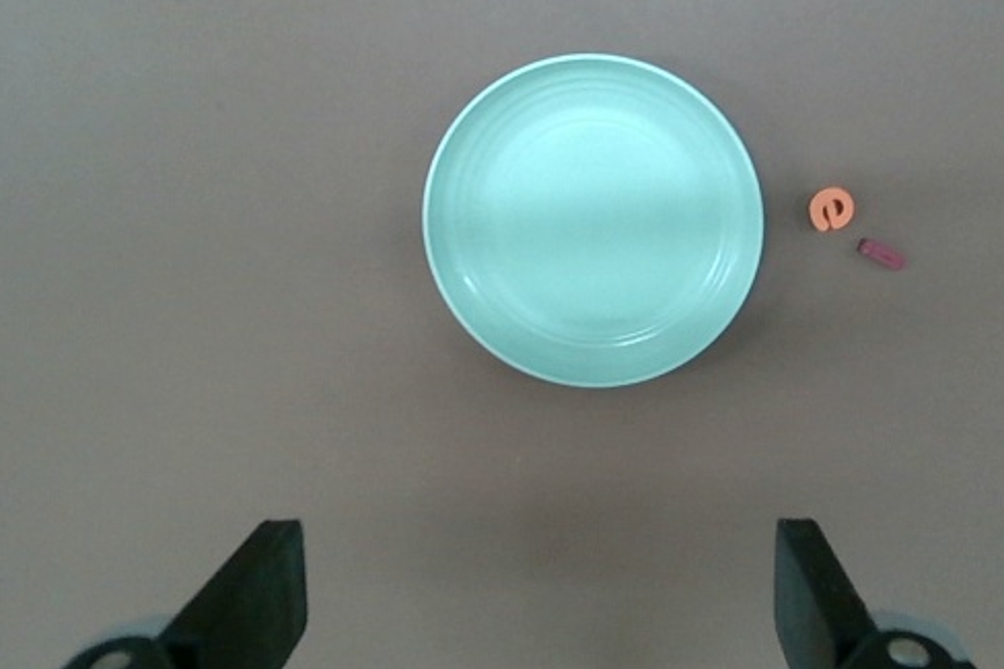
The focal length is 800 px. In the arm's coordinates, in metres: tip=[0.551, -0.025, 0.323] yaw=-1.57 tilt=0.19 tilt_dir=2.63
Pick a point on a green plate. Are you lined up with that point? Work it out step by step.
Green plate: at (593, 215)
Where the gripper would land: (626, 201)
Error right in the picture ≈ -0.020 m
Error up in the picture ≈ -0.008 m
Picture right, in the arm's axes = (cos(yaw), sin(yaw)) = (cos(-1.57), sin(-1.57)) = (0.001, -1.000)
Picture up, in the arm's axes = (-sin(yaw), cos(yaw)) = (1.000, 0.001)
Move = error right × picture right + error up × picture up = -0.020 × (0.001, -1.000) + (-0.008) × (1.000, 0.001) = (-0.008, 0.020) m
New position = tip + move = (0.551, -0.025) + (-0.008, 0.020) = (0.543, -0.005) m
Distance to move = √((-0.008)² + 0.020²) = 0.022 m
Lined up (within 0.02 m)? 0.022 ≥ 0.02, so no
